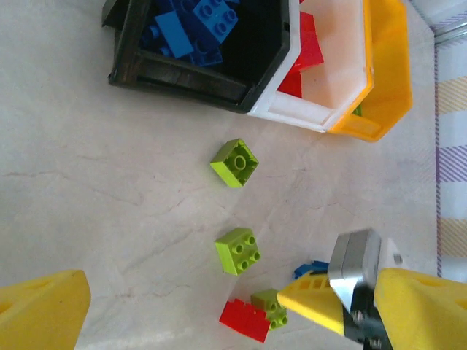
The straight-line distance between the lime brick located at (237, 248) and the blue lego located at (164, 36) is 18.0 centimetres.
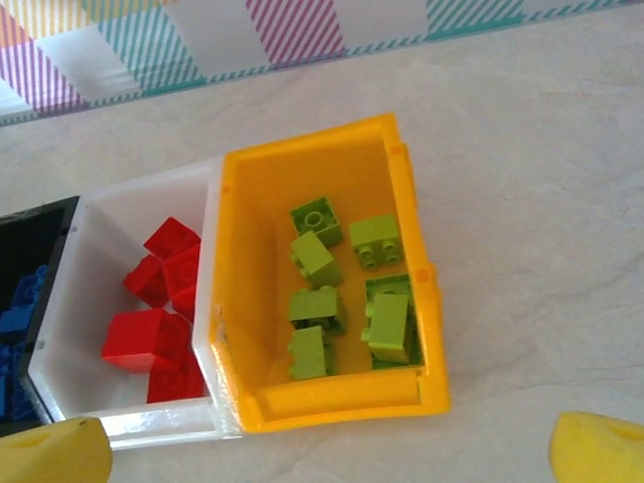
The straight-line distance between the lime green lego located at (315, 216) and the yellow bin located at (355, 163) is 4.9 centimetres.
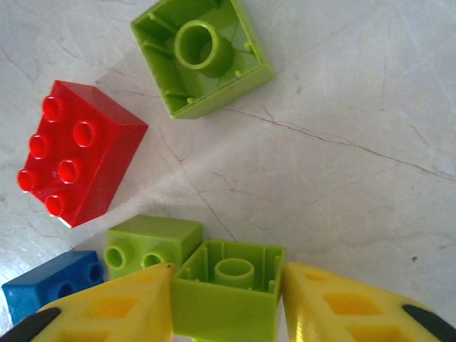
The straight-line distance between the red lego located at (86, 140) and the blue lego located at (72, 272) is 6.0 centimetres.
